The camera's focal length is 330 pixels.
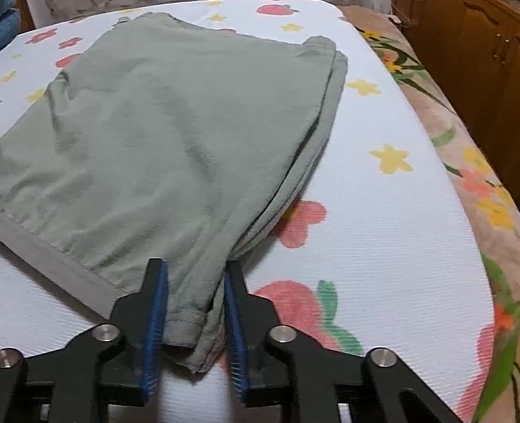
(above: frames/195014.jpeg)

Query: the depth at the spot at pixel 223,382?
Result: Approx. 4.5 inches.
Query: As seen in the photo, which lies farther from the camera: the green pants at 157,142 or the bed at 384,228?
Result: The green pants.
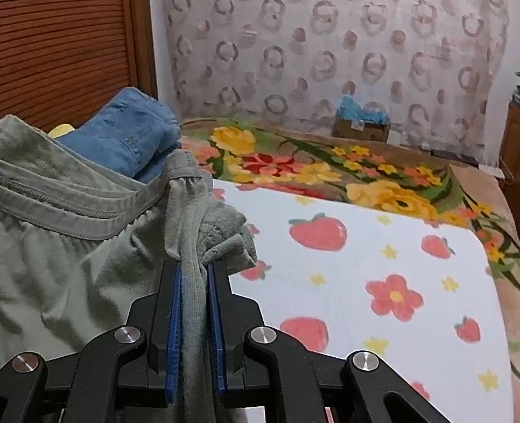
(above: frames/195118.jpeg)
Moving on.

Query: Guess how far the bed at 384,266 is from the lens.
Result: Approx. 16.6 inches.
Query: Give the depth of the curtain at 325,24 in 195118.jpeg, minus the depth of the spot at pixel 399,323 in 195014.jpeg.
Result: 65.1 inches.
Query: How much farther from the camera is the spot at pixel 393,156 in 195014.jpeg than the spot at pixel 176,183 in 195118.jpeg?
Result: 1.5 inches.
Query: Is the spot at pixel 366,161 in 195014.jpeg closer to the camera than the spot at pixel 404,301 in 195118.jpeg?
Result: Yes.
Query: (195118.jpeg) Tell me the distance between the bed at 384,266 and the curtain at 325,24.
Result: Approx. 71.0 inches.
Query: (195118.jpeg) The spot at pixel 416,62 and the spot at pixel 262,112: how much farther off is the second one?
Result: Approx. 17.8 inches.
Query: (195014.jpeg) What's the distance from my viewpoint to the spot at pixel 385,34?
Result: Approx. 42.1 inches.
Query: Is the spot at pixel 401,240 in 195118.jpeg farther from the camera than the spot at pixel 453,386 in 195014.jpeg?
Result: Yes.
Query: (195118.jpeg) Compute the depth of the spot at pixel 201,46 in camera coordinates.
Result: Approx. 80.6 inches.
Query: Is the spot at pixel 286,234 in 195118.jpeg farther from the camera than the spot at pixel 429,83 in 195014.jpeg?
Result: No.
